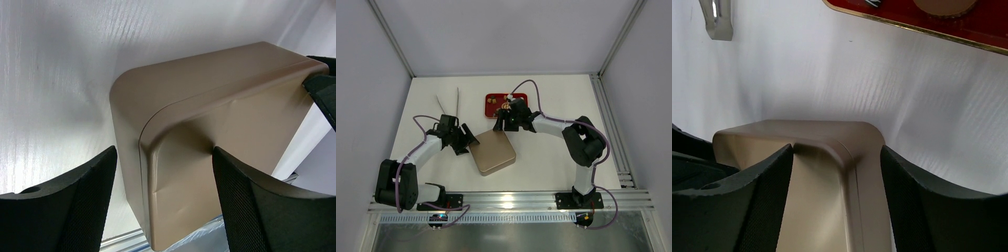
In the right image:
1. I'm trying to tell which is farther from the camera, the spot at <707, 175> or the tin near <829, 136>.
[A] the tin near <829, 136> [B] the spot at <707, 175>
B
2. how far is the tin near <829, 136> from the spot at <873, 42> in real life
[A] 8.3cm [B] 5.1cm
A
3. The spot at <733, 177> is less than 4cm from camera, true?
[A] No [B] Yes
A
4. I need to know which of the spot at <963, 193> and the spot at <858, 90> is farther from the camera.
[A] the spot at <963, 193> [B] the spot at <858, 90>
B
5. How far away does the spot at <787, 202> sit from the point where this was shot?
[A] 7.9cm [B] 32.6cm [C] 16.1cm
C
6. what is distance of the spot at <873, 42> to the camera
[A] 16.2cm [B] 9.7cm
A
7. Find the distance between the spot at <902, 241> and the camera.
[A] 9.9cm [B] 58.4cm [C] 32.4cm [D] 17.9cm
A
